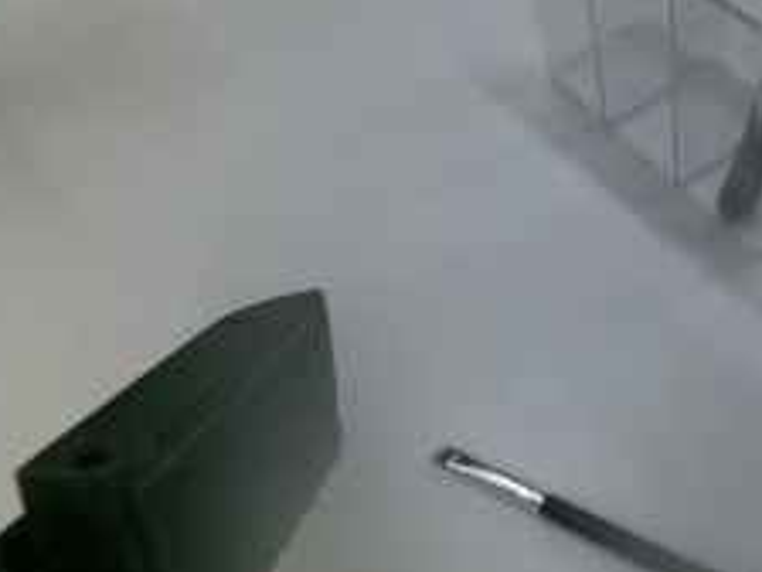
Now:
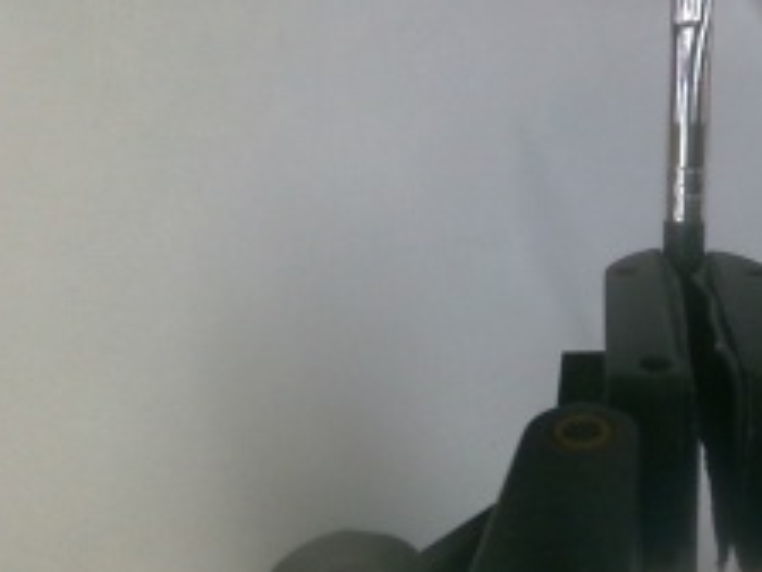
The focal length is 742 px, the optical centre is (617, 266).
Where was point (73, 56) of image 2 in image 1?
[14, 341]
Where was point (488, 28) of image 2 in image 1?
[372, 234]
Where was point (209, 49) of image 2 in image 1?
[138, 306]
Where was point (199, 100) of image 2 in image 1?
[133, 347]
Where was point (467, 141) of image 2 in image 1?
[370, 318]
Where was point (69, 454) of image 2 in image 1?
out of view
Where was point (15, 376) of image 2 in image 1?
out of view
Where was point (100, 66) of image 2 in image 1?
[40, 343]
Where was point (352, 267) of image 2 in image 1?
hidden
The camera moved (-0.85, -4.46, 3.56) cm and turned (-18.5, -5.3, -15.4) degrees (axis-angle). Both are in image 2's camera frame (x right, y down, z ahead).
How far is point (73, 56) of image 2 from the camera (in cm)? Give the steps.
In image 1: (14, 341)
Lens distortion: small
Without the rotation = (14, 341) rotated by (18.5, 5.3, 15.4) degrees = (125, -50)
Parallax in y = -50 − 56 = -106 px
Pixels from centre = -50 − 266 = -316 px
Depth = (focal length × move down − pixels from centre × move ahead) ÷ parallax = (742 × (-4.46) − (-316) × 3.56) ÷ (-106) = (-3309.32 − (-1124.96)) ÷ (-106) = -2184.36 ÷ (-106) = 20.6 cm
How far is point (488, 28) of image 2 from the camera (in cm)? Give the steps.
In image 1: (372, 234)
Lens distortion: small
Without the rotation = (372, 234) rotated by (18.5, 5.3, 15.4) degrees = (480, -72)
Parallax in y = -72 − 28 = -100 px
Pixels from centre = -72 − 266 = -338 px
Depth = (focal length × move down − pixels from centre × move ahead) ÷ parallax = (742 × (-4.46) − (-338) × 3.56) ÷ (-100) = (-3309.32 − (-1203.28)) ÷ (-100) = -2106.04 ÷ (-100) = 21.1 cm
